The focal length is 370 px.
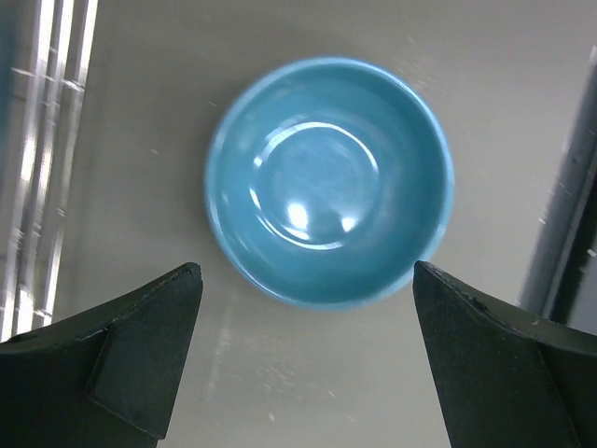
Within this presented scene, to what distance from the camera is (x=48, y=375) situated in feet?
0.206

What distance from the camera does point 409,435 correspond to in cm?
24.2

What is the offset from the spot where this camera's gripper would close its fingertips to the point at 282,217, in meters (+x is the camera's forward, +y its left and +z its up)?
(0.052, 0.013, 0.023)

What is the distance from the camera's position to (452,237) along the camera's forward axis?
22.6 centimetres

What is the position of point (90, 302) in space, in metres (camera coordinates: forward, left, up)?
(0.201, 0.119, -0.044)

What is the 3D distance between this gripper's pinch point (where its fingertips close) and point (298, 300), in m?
0.030

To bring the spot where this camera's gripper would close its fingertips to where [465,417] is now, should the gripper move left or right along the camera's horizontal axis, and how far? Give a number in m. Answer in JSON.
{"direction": "right", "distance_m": 0.044}

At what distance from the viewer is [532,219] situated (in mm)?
232

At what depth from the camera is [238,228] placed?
0.579 ft

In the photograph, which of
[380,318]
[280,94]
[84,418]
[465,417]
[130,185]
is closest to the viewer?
[84,418]

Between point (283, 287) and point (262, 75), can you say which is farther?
point (262, 75)

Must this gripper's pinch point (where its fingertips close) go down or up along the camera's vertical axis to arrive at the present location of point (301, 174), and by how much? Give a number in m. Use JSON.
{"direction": "up", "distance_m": 0.047}

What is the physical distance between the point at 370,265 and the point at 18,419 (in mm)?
156

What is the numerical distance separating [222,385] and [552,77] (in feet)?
0.901

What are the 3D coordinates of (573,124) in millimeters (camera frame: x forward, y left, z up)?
(226, -170, 63)

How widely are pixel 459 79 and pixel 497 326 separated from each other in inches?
6.89

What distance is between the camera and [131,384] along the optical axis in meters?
0.092

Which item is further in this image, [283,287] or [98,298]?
[98,298]

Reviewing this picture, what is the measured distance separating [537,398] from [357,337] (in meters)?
0.163

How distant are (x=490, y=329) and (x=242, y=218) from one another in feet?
0.411

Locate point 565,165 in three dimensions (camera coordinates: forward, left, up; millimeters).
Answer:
(233, -169, 38)

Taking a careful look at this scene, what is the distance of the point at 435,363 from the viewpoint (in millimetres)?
123

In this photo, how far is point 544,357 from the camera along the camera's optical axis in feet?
0.216

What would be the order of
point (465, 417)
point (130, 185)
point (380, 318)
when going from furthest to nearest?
point (380, 318) → point (130, 185) → point (465, 417)

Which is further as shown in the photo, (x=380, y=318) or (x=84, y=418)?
(x=380, y=318)

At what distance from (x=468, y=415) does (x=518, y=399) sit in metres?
0.028

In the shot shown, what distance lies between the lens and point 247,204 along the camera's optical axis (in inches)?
7.39
